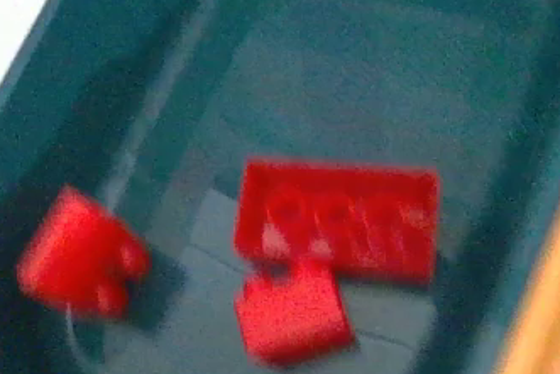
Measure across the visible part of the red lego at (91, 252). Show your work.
Real span ≈ 3.4 cm
Edges: (59, 307), (112, 217)
Span in the image = √((112 - 59)² + (307 - 217)²) = 104 px
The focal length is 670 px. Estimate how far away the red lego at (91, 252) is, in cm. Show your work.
Distance = focal length × real span / span in the image = 670 × 3.4 / 104 = 21.9 cm
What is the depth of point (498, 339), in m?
0.153
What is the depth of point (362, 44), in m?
0.259
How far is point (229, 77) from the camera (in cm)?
26.8
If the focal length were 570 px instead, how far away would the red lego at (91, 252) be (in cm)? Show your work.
Distance = focal length × real span / span in the image = 570 × 3.4 / 104 = 18.6 cm
